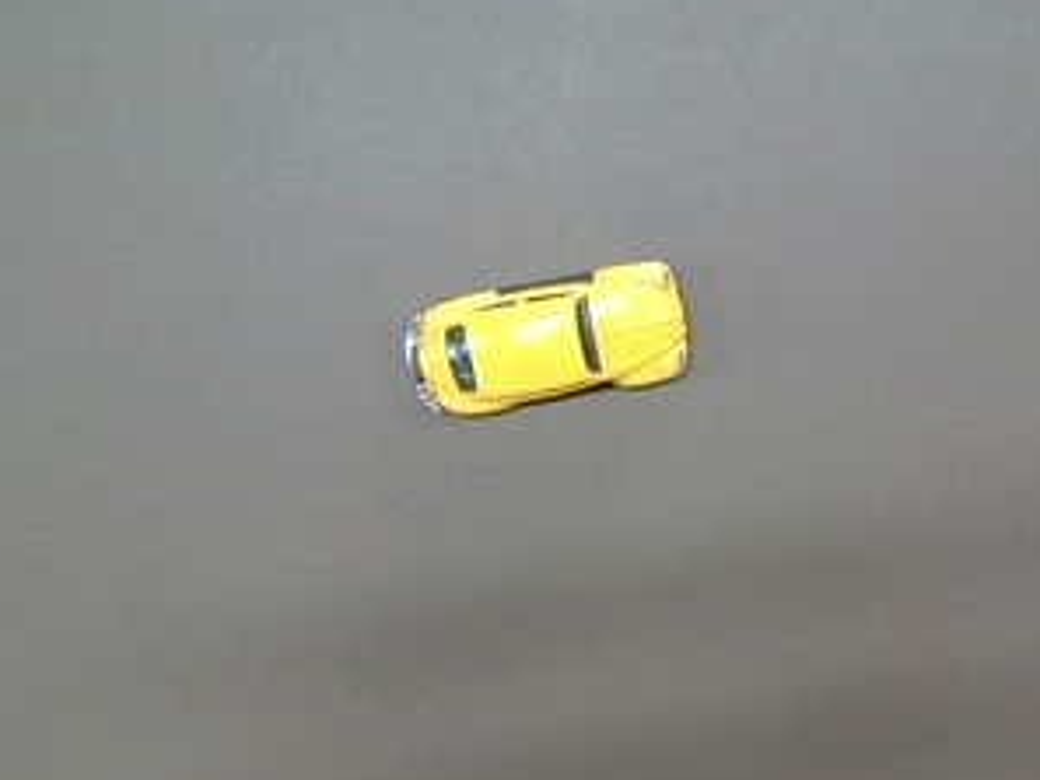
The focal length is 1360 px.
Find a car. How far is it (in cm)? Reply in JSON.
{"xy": [495, 351], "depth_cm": 51.9}
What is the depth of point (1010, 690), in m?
0.58
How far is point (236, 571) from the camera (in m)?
0.57
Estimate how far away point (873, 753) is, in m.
0.59
